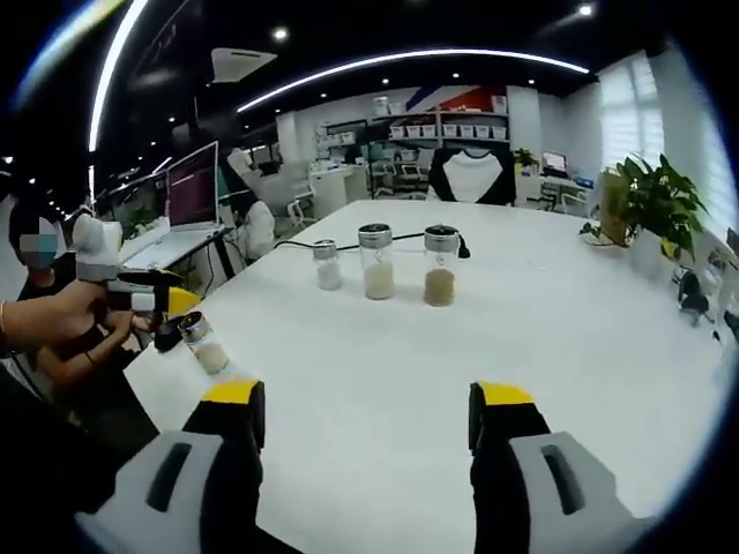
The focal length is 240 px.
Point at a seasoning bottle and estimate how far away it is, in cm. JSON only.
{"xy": [375, 236], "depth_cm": 37.1}
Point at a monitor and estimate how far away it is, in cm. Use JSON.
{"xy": [191, 178], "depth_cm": 55.1}
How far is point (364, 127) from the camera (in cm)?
323.6
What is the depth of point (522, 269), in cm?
45.7
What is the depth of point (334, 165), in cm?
383.9
